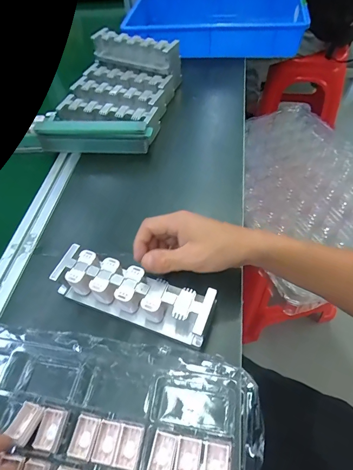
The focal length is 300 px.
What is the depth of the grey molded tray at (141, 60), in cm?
64.7
